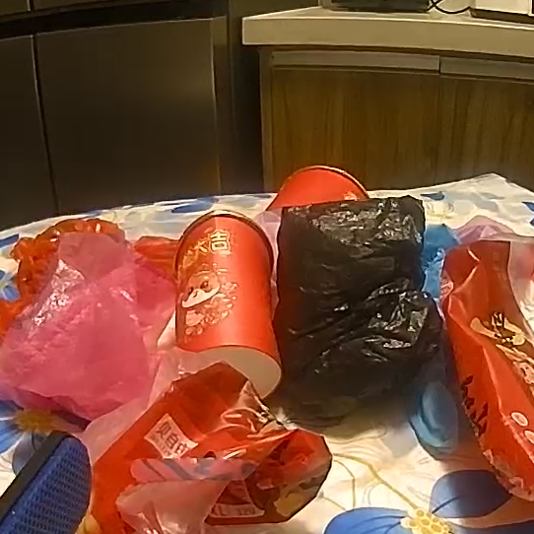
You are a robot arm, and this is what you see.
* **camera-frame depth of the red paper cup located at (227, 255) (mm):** 309
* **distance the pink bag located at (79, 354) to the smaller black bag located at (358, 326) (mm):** 129
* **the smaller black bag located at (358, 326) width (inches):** 3
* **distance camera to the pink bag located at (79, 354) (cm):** 22
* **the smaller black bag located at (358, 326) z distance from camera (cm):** 29
